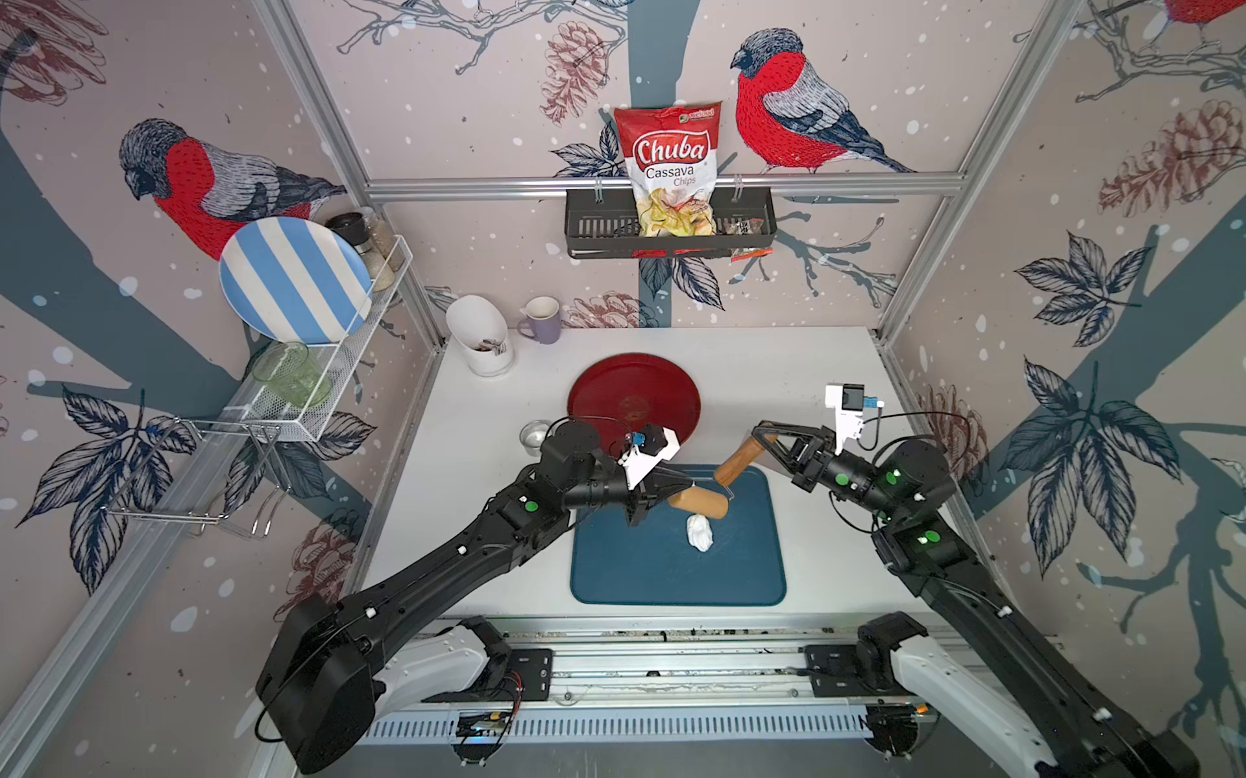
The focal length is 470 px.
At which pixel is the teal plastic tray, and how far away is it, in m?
(715, 537), 0.877 m
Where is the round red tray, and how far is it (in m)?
(618, 395), 1.112 m
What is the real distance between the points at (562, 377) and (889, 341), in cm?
87.5
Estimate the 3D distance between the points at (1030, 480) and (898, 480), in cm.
48.7
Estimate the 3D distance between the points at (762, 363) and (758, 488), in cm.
35.5
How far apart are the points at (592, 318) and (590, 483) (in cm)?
69.5
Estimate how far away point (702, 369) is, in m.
1.171
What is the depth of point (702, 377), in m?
1.144
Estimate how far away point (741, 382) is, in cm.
112.5
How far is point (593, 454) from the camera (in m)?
0.582
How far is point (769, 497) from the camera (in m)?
0.940
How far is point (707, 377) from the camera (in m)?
1.145
